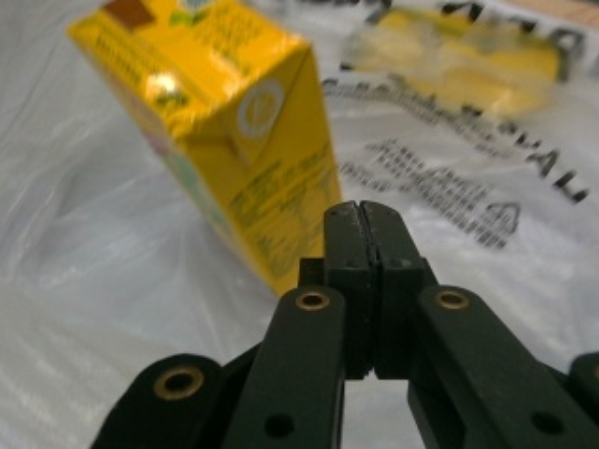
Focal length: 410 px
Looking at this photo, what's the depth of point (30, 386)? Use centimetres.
18.4
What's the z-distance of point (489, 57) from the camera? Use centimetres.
18.1
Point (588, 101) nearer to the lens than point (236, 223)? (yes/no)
No.
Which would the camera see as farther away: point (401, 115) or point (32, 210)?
point (32, 210)
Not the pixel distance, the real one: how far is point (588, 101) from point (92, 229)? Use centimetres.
25.8
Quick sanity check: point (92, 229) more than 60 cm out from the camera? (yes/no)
No.
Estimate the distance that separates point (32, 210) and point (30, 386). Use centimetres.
10.0
